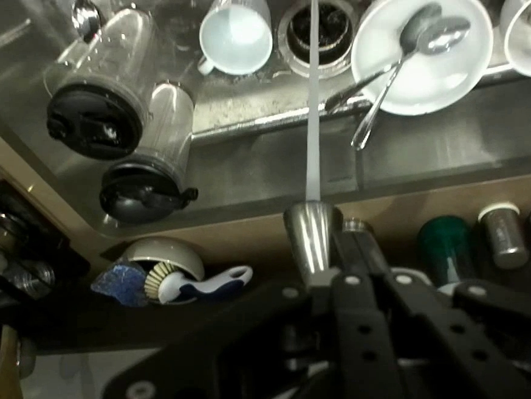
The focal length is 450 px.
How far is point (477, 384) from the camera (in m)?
0.079
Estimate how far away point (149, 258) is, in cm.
62.2
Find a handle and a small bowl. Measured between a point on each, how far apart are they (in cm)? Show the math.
Handle: pixel (361, 134), depth ≈ 62.3 cm
Small bowl: pixel (437, 78), depth ≈ 57.6 cm
Difference in the image plane ≈ 10.9 cm
Depth difference = 62.3 − 57.6 = 4.7 cm
Straight-line distance = √(difference in the image plane² + depth difference²) = √(10.9² + 4.7²) = 11.9 cm
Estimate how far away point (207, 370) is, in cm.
9.2
